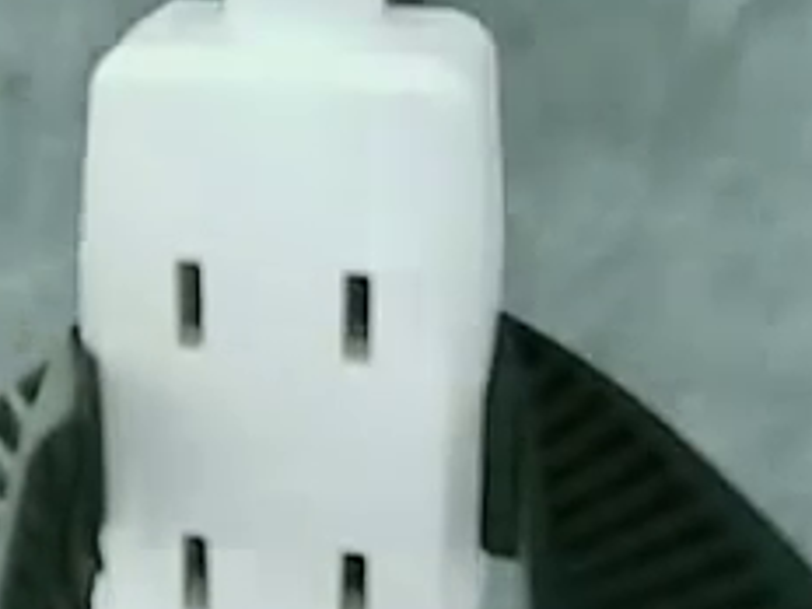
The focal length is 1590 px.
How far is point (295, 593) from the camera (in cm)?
11.7
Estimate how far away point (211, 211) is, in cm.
11.3
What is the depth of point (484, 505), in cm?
11.8
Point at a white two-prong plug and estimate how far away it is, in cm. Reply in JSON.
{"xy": [292, 239], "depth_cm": 11.2}
